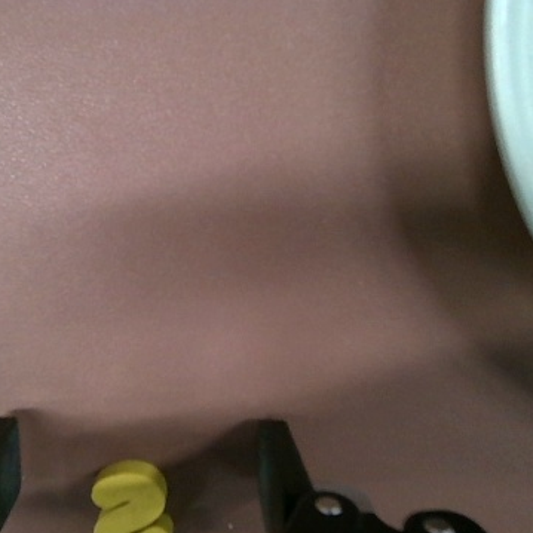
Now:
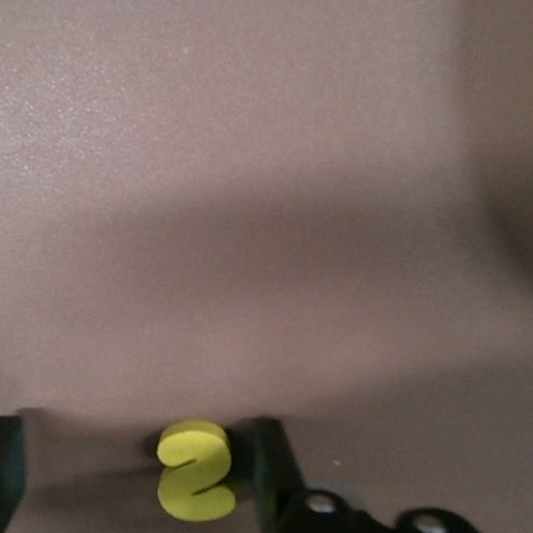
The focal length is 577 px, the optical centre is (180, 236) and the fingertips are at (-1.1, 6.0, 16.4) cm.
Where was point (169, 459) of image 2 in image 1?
[104, 502]
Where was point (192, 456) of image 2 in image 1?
[125, 498]
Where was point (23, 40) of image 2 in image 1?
out of view
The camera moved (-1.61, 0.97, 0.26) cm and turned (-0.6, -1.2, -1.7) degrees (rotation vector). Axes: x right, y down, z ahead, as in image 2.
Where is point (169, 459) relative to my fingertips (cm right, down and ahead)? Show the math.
Same point in image 1: (104, 502)
Lens distortion: small
With the camera's turn undone = (104, 502) rotated by (0.6, 1.2, 1.7) degrees = (109, 492)
Disparity in x = 109 - 169 = -60 px
Pixels from centre = 109 - 180 = -71 px
Depth = (focal length · move right - pixels from centre · move ahead) / disparity = (577 · (-1.61) - (-71) · 0.26) / (-60) = (-928.97 - (-18.46)) / (-60) = -910.51 / (-60) = 15.2 cm
Right of the camera = (x - centre x) · depth / focal length = (169 - 180) · 15.2 / 577 = -0.3 cm
Down from the camera = (y - centre y) · depth / focal length = (459 - 236) · 15.2 / 577 = 5.9 cm
From the fingertips = (right, down, depth) - fingertips = (-0.3, 5.9, 15.2) - (-1.1, 6.0, 16.4) = (0.8, -0.1, -1.2) cm
Between the fingers? yes
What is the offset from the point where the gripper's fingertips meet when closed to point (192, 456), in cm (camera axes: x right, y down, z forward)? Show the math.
Same point in image 1: (125, 498)
Lens distortion: small
With the camera's turn undone = (125, 498) rotated by (0.6, 1.2, 1.7) degrees = (130, 489)
Disparity in x = 130 - 192 = -62 px
Pixels from centre = 130 - 180 = -50 px
Depth = (focal length · move right - pixels from centre · move ahead) / disparity = (577 · (-1.61) - (-50) · 0.26) / (-62) = (-928.97 - (-13)) / (-62) = -915.97 / (-62) = 14.8 cm
Right of the camera = (x - centre x) · depth / focal length = (192 - 180) · 14.8 / 577 = 0.3 cm
Down from the camera = (y - centre y) · depth / focal length = (456 - 236) · 14.8 / 577 = 5.6 cm
From the fingertips = (right, down, depth) - fingertips = (0.3, 5.6, 14.8) - (-1.1, 6.0, 16.4) = (1.4, -0.4, -1.6) cm
Between the fingers? yes
